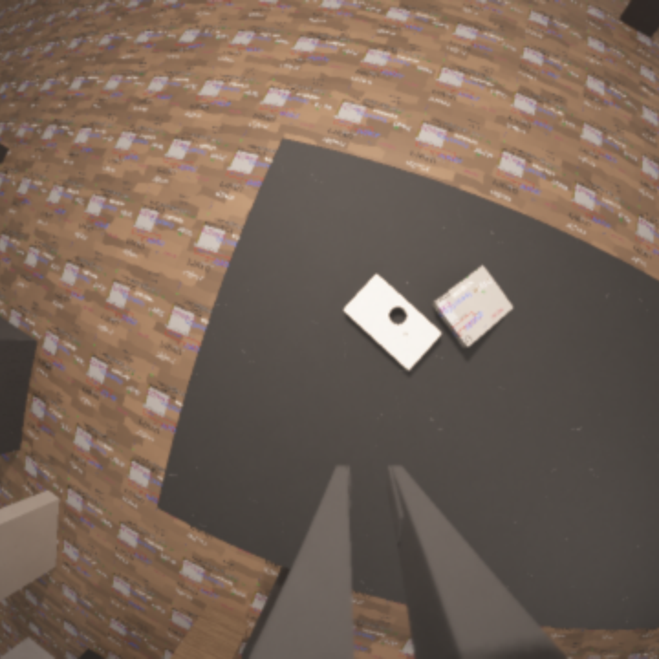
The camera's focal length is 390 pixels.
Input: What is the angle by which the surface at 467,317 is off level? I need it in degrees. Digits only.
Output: 16
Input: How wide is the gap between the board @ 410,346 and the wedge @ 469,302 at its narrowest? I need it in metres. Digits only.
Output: 0.013
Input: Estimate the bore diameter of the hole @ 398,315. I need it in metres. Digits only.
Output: 0.021
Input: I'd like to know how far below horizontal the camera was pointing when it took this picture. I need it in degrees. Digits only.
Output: 83
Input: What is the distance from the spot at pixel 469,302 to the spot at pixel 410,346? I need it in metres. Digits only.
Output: 0.079
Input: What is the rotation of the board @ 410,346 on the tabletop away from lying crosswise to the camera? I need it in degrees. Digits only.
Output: 43
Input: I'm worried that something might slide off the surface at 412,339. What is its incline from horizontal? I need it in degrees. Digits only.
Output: 1
